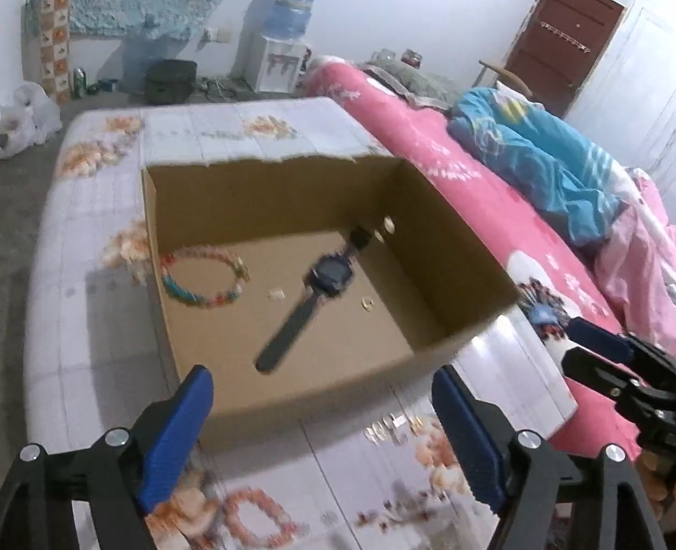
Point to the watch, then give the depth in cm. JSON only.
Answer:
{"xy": [327, 276], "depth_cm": 35.7}

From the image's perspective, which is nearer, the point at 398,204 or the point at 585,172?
the point at 398,204

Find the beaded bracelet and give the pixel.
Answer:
(202,276)

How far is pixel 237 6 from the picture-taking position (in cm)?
140.8

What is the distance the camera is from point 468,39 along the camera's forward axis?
2069 millimetres

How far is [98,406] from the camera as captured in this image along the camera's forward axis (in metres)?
0.207

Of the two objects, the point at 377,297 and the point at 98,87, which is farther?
the point at 98,87

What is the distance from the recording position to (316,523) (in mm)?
213

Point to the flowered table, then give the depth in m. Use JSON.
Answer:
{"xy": [90, 399], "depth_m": 0.207}

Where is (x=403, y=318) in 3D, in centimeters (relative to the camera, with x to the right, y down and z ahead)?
(7.4, 4.9, 37.3)

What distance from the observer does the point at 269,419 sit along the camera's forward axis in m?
0.199

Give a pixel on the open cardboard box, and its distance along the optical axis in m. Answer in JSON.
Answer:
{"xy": [460, 268], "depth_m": 0.348}

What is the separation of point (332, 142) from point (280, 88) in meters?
1.534

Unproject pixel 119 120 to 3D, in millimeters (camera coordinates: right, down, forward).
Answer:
(-392, -287, 465)

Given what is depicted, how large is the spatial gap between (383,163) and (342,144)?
241 millimetres

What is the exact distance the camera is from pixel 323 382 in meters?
0.294

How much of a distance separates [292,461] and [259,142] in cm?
48.9

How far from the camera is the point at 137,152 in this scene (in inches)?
16.59

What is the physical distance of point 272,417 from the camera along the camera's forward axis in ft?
0.644

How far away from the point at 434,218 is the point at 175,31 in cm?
189.4

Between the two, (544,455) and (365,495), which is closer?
(544,455)
